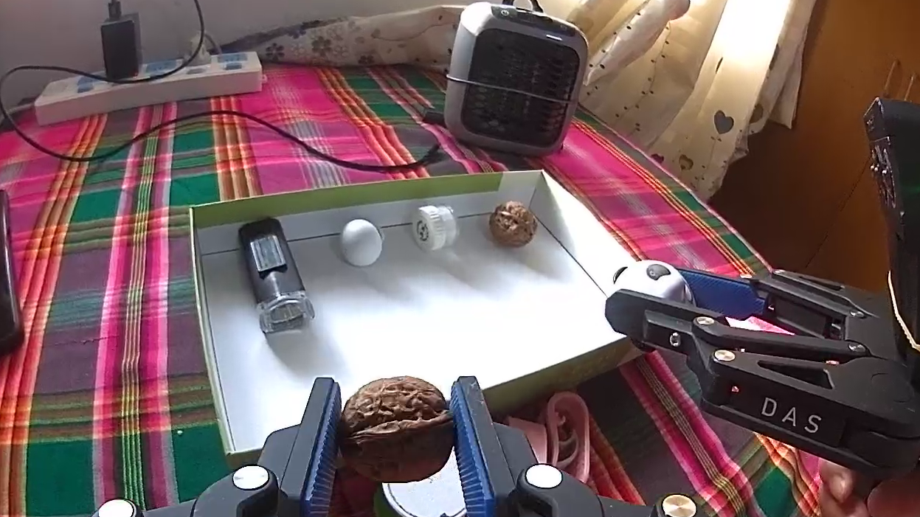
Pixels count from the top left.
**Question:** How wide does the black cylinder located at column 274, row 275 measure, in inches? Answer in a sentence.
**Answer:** The black cylinder located at column 274, row 275 measures 1.0 inches across.

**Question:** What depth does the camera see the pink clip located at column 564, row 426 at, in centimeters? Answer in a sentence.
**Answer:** The z-distance from the camera to the pink clip located at column 564, row 426 is 19.1 centimeters.

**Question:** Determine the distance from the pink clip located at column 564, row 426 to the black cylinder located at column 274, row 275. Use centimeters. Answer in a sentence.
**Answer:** Measured point to point, the pink clip located at column 564, row 426 and the black cylinder located at column 274, row 275 are 15.5 centimeters apart.

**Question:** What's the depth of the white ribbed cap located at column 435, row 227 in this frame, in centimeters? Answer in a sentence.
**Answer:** The white ribbed cap located at column 435, row 227 is at a depth of 26.0 centimeters.

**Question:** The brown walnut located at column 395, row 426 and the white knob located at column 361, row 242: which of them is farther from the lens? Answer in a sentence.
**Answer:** For the brown walnut located at column 395, row 426 versus the white knob located at column 361, row 242, the deeper object is the white knob.

